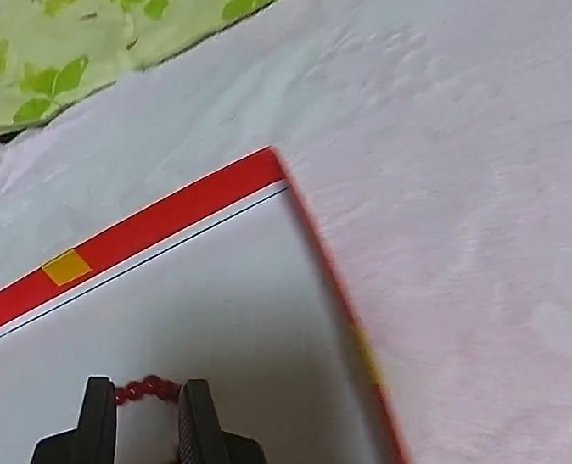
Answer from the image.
nearer to lens (point (199, 438) / point (395, 338))	point (199, 438)
point (5, 200) minus point (543, 279) depth (m)	0.24
camera depth of point (393, 26) (m)	0.35
point (570, 96) camera distance (m)	0.25
